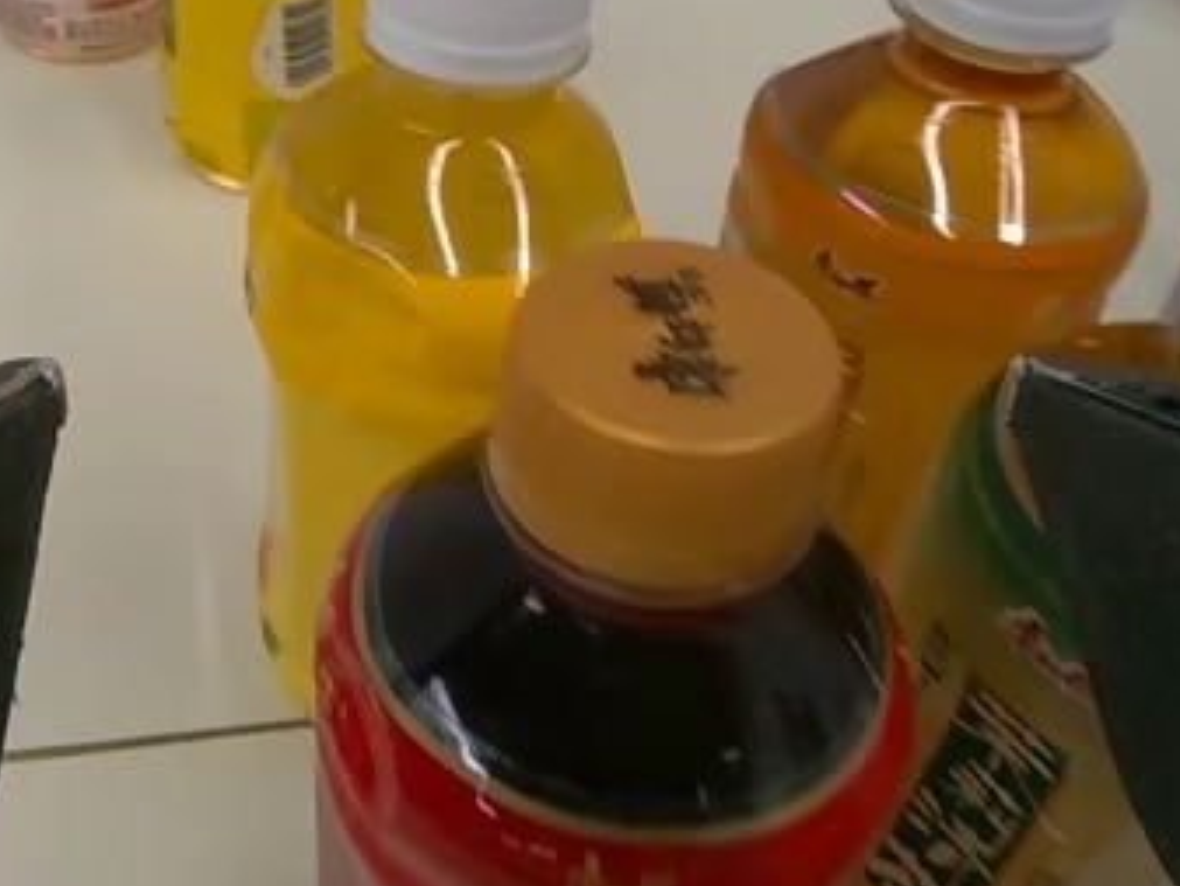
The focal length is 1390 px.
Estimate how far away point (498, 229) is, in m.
0.184
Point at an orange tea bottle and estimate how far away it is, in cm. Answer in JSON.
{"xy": [943, 183], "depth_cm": 19.8}
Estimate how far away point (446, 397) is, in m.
0.189
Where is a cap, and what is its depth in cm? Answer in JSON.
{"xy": [663, 435], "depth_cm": 11.1}
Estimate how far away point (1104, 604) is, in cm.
9.0
